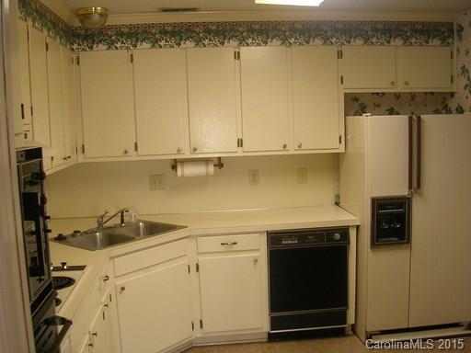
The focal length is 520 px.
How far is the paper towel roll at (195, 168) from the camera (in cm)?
396.5
